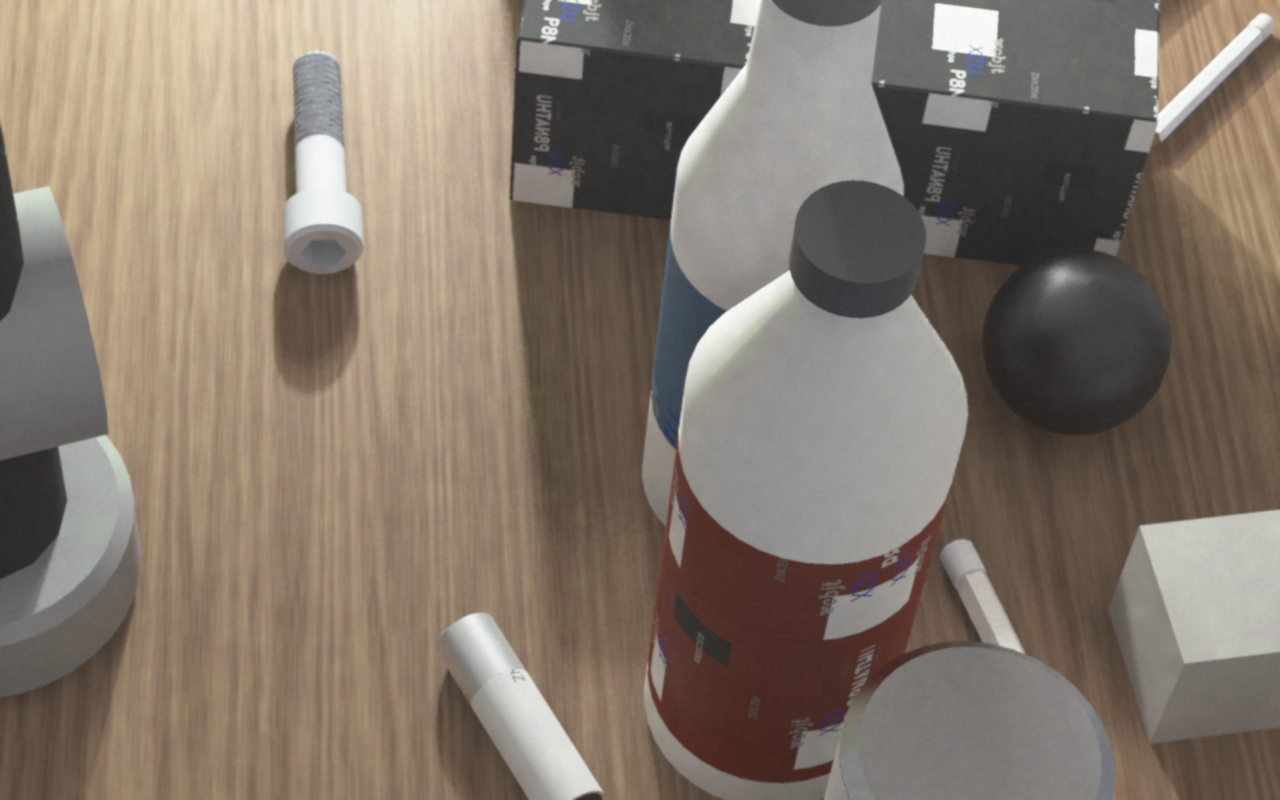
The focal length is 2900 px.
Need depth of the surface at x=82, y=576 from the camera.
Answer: 0.800m
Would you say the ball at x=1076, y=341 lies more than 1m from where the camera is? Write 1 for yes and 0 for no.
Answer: 0
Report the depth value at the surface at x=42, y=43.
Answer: 0.959m
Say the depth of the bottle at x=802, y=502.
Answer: 0.689m
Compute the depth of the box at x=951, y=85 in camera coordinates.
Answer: 0.871m
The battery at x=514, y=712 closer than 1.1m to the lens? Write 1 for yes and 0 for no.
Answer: 1
